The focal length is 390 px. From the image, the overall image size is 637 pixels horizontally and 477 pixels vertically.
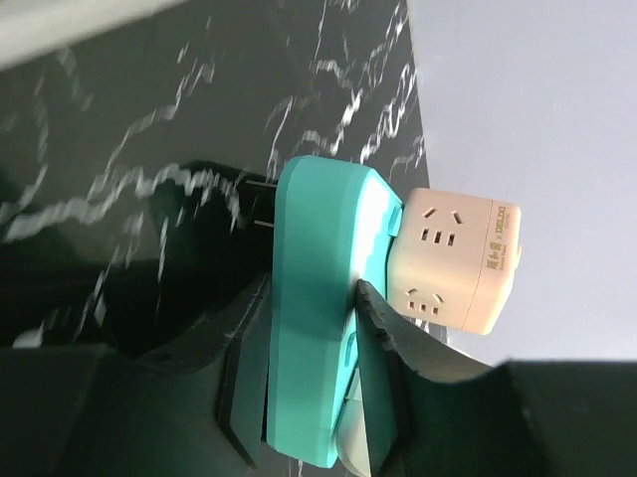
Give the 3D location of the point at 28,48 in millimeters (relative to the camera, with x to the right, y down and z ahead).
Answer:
(-66, -44, 87)

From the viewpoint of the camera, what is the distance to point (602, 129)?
1.026 feet

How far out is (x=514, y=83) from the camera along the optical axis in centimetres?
31.9

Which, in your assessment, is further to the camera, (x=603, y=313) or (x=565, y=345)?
(x=565, y=345)

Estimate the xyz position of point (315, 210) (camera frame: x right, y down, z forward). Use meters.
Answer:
(-0.002, -0.011, 0.128)

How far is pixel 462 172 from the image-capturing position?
15.42 inches

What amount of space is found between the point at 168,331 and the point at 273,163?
0.272 ft

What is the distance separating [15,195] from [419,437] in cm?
9.8

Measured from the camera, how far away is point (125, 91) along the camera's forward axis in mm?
109

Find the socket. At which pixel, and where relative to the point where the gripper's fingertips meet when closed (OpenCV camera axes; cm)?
[446,260], offset (6.1, -1.1, 3.2)

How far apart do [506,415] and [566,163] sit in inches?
14.64

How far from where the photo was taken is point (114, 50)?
0.345 ft

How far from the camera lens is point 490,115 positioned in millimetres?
344

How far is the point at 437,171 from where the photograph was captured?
1.320 ft

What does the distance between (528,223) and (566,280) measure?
8.7 centimetres

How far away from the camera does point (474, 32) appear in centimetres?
30.8

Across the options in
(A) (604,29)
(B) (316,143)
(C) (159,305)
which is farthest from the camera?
(A) (604,29)
